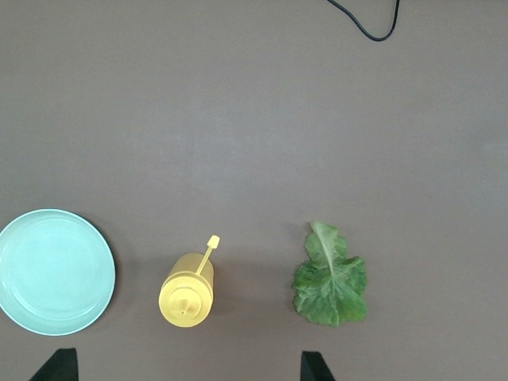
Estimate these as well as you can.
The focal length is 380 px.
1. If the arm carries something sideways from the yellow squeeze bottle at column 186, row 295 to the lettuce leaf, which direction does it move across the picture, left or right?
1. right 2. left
1. right
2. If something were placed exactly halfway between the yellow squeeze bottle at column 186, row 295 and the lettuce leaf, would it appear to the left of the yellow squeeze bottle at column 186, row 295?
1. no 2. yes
1. no
